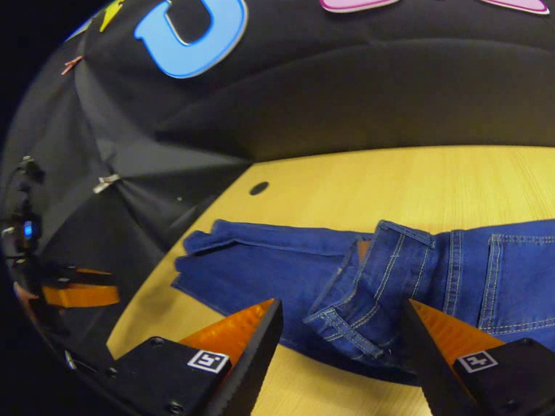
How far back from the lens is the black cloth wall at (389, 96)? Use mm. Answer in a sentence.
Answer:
The camera sees the black cloth wall at (389, 96) at a depth of 305 mm.
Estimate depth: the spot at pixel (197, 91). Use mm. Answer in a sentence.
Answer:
Relative to the camera, the spot at pixel (197, 91) sits at a depth of 462 mm.
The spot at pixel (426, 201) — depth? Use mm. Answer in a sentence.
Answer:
As far as I can tell, the spot at pixel (426, 201) is 270 mm from the camera.
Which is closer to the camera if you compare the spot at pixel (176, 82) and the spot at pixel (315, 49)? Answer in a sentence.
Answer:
Between the spot at pixel (176, 82) and the spot at pixel (315, 49), the one that comes first in depth is the spot at pixel (315, 49).
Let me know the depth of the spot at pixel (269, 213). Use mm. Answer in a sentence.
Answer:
The spot at pixel (269, 213) appears at a camera distance of 439 mm.
